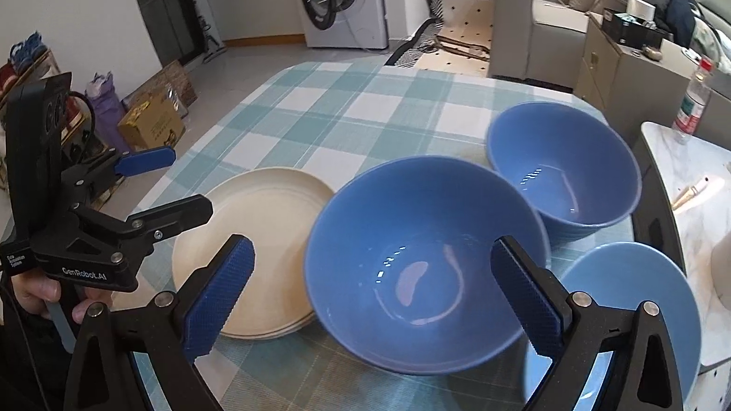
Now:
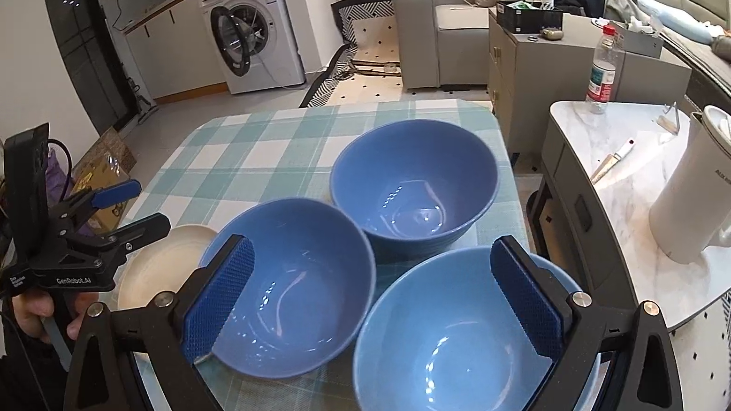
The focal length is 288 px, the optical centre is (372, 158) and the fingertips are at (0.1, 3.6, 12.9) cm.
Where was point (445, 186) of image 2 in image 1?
[580, 180]
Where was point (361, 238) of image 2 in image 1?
[531, 211]
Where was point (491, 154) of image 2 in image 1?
[631, 157]
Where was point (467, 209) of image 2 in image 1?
[604, 208]
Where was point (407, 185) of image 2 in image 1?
[545, 169]
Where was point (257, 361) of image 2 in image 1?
[371, 344]
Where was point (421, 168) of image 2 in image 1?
[560, 155]
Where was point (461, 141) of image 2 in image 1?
[602, 138]
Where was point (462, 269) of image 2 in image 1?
[606, 263]
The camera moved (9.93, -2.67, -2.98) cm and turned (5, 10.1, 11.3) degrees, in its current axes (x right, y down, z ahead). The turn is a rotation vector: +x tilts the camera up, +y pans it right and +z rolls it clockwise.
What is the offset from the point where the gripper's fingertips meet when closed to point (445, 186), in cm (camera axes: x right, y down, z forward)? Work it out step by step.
Same point in image 1: (580, 180)
Lens distortion: too large to triangulate
Depth: about 33.0 cm
Right of the camera: about 8.6 cm
Down from the camera: about 3.4 cm
Offset = (right, down, depth) - fingertips = (8.6, 3.4, 33.0) - (0.1, 3.6, 12.9) = (8.5, -0.2, 20.1) cm
If I closed now, would that point be between the fingertips? no
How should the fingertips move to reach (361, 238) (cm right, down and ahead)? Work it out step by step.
Same point in image 1: (531, 211)
Lens distortion: too large to triangulate
Depth: about 22.3 cm
Right of the camera = (x - centre x) * depth / focal length = (361 - 372) * 22.3 / 288 = -0.9 cm
Down from the camera = (y - centre y) * depth / focal length = (238 - 158) * 22.3 / 288 = 6.2 cm
Offset = (right, down, depth) - fingertips = (-0.9, 6.2, 22.3) - (0.1, 3.6, 12.9) = (-1.0, 2.6, 9.4) cm
If I closed now, would that point be between the fingertips? no
